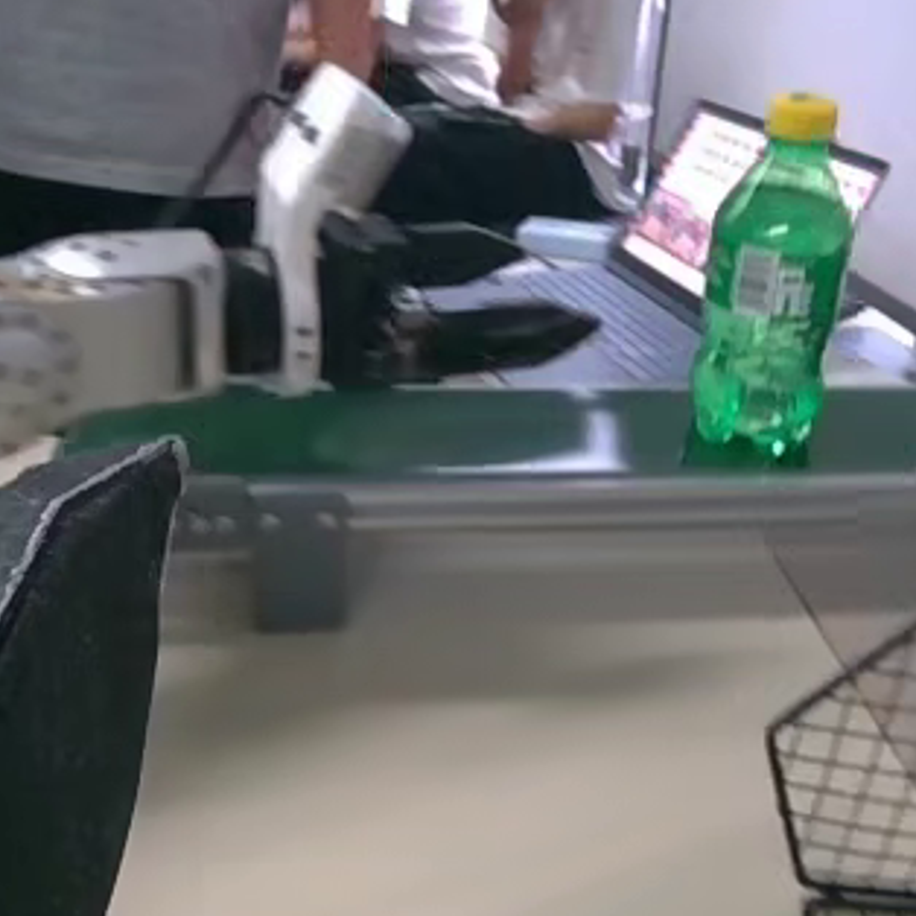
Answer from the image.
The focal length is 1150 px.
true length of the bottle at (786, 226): 161 mm
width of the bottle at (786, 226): 59 mm
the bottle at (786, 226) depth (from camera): 493 mm
